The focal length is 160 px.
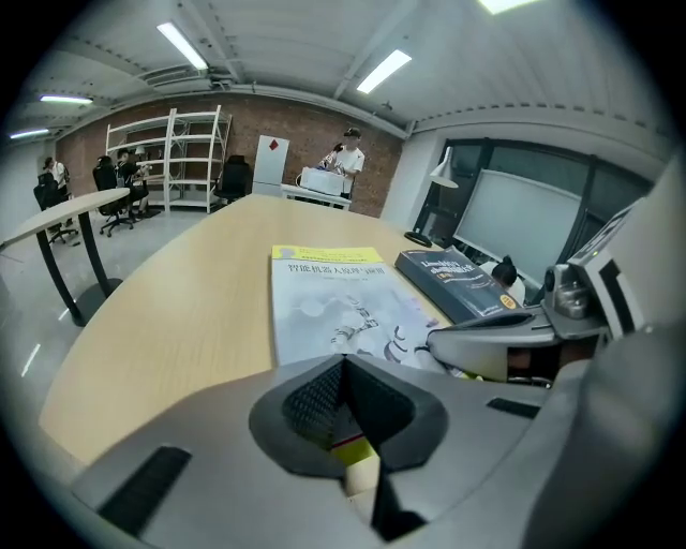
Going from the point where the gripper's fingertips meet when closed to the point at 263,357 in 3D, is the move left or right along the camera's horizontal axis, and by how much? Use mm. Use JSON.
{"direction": "left", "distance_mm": 69}

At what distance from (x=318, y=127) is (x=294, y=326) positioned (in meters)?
3.982

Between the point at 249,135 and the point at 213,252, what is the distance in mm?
3867

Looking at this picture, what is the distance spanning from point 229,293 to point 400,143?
4574 mm

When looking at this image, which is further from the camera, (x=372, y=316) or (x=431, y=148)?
(x=431, y=148)

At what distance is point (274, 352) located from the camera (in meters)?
0.118

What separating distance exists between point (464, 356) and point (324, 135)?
3987 mm

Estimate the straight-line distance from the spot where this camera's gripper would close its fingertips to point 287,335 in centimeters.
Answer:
5.3

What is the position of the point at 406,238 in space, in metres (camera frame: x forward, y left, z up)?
(0.697, -0.296, 0.167)

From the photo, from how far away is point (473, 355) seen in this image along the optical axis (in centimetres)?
9.2

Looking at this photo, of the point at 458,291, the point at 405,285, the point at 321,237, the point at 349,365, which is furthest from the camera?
the point at 321,237

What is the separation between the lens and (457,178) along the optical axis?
2.270 meters

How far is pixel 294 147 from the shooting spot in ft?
8.981

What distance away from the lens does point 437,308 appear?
0.782ft

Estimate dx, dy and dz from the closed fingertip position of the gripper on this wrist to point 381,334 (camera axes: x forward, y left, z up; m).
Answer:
(0.041, -0.030, -0.004)

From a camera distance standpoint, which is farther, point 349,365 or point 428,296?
point 428,296

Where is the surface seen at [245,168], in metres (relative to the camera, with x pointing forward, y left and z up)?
(2.427, 1.773, 1.977)

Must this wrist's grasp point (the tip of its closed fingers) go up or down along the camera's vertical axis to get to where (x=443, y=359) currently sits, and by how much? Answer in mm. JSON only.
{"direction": "down", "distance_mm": 22}

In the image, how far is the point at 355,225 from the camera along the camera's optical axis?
0.616 metres

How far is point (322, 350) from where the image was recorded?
0.384 feet

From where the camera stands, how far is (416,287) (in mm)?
282

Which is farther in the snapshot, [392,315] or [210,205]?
[210,205]

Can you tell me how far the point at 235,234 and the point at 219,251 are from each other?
0.080m

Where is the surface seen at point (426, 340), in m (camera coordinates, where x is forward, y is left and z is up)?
(0.150, -0.087, -0.068)

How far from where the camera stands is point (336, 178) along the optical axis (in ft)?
5.545

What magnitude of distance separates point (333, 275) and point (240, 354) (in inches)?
5.77

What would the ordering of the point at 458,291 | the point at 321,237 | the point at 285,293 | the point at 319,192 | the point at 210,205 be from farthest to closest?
1. the point at 210,205
2. the point at 319,192
3. the point at 321,237
4. the point at 458,291
5. the point at 285,293
